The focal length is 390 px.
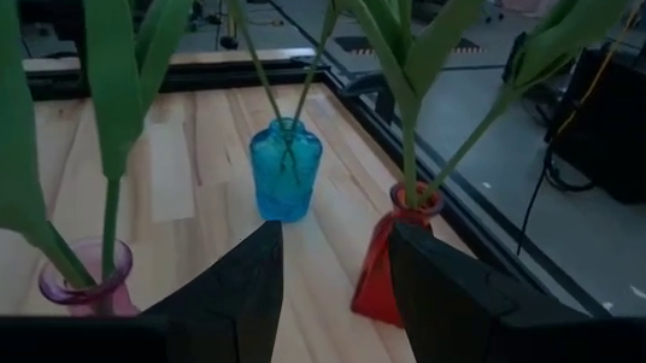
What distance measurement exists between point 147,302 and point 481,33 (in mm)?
4463

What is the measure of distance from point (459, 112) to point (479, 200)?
0.91 m

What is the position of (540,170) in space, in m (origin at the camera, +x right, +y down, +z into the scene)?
(1.135, -0.058, 2.099)

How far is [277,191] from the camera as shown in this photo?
369mm

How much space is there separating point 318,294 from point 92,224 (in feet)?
0.74

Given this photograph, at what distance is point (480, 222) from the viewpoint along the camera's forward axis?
39.1cm

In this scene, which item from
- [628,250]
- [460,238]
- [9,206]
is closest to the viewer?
[9,206]

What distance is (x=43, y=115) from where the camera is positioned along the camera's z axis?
0.51 m

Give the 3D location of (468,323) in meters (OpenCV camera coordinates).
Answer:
(0.024, 0.024, 0.067)

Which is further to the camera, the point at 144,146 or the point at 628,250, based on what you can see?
the point at 628,250

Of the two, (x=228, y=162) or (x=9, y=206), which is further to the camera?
(x=228, y=162)

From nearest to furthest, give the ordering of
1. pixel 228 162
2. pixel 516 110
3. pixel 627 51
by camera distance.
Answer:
1. pixel 228 162
2. pixel 627 51
3. pixel 516 110

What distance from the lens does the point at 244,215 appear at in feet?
1.30

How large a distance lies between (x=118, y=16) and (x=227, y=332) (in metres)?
0.11

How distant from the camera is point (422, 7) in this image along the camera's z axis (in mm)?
4274

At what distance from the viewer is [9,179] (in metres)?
0.11

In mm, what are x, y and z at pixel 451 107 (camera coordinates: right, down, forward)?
(835, -482, 2587)

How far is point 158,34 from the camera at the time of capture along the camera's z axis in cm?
13.3

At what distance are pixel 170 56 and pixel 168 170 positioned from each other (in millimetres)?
328

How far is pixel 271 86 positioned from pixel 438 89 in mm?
2386

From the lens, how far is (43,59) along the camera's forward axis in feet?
2.06

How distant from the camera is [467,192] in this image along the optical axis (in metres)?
1.87

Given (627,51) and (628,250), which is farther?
(627,51)
